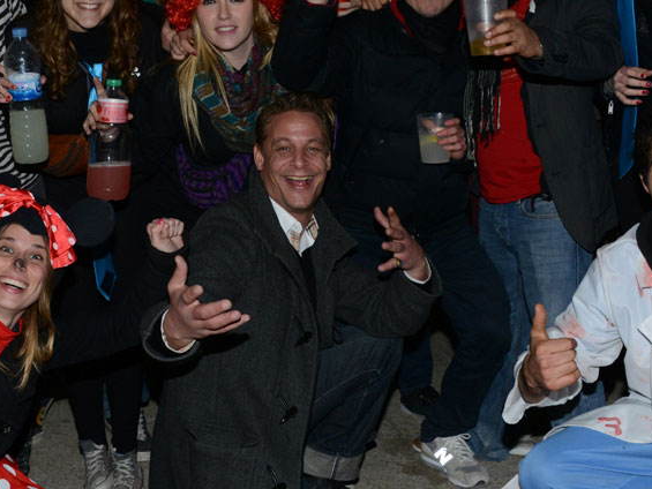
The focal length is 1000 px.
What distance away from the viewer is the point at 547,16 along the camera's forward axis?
4.21 m

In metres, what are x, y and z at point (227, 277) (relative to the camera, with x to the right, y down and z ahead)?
(-0.37, 0.12, 3.70)

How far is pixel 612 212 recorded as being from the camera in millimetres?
4359

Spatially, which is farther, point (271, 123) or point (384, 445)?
point (384, 445)

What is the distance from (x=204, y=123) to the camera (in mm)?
4292

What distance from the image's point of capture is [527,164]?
14.5ft

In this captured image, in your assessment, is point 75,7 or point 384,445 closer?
point 75,7

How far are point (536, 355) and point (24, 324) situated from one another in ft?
5.82

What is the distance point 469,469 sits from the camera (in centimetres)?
466

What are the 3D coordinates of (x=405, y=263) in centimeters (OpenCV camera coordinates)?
(30, 7, 389)

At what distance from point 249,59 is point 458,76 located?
3.08 feet

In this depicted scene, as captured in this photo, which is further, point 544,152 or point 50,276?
point 544,152

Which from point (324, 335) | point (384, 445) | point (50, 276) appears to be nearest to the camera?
point (50, 276)

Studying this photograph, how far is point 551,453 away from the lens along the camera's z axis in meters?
3.68

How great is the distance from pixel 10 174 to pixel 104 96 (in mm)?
535

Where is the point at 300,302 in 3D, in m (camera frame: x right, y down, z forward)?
(-0.10, 0.22, 3.79)

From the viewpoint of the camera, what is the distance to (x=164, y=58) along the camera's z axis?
4541 millimetres

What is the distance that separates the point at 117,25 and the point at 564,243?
2.19 metres

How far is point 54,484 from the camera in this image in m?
4.65

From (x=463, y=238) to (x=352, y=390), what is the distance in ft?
2.98

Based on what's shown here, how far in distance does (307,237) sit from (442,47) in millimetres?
1115

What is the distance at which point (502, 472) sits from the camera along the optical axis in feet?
15.6

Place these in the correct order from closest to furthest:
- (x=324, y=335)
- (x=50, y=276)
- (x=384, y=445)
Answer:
1. (x=50, y=276)
2. (x=324, y=335)
3. (x=384, y=445)
